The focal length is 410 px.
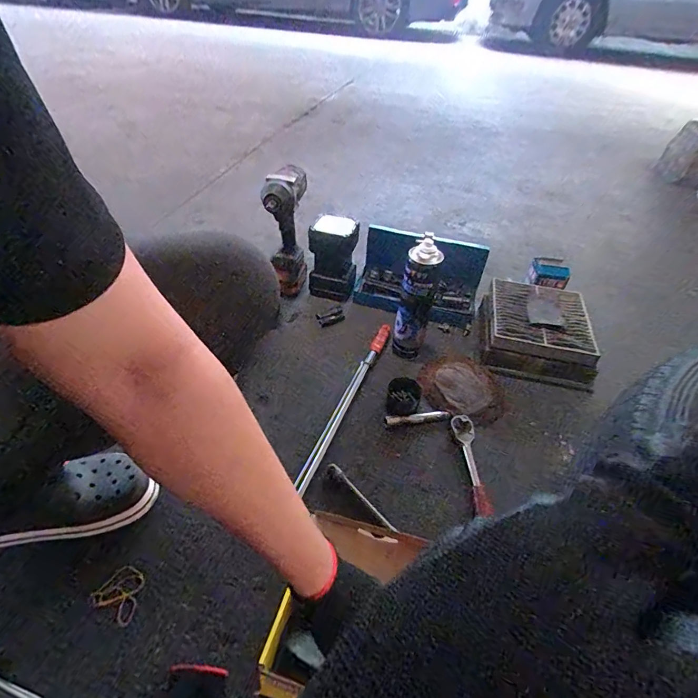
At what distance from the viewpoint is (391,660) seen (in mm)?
522

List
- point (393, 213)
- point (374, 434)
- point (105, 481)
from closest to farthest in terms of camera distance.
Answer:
point (105, 481)
point (374, 434)
point (393, 213)

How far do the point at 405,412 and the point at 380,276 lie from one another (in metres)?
0.411

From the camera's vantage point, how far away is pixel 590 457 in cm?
64.7

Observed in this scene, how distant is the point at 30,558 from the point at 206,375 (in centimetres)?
45.0

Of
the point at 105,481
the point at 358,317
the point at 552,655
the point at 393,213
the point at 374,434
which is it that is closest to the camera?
the point at 552,655

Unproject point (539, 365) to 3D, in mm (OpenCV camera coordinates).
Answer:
(372, 31, 805)

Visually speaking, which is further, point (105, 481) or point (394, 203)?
point (394, 203)

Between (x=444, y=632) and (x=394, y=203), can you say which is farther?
(x=394, y=203)

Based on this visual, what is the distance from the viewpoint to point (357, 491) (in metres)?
0.650

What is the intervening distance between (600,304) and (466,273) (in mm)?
822

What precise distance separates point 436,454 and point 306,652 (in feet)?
1.125

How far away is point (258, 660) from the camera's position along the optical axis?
519 mm

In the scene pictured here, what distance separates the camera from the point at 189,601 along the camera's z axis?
1.808 feet

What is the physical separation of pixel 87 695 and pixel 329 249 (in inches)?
34.43

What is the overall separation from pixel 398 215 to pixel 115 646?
125.4 centimetres

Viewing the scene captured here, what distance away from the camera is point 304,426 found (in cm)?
78.3

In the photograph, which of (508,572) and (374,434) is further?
(374,434)

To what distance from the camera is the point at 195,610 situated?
547mm

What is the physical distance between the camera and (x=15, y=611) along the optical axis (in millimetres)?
496

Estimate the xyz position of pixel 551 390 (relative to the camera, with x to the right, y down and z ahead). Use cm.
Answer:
(37.3, 7.6, 75.9)

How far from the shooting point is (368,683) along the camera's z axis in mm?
505

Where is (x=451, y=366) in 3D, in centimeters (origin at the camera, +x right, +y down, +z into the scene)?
(21.5, 3.7, 86.3)
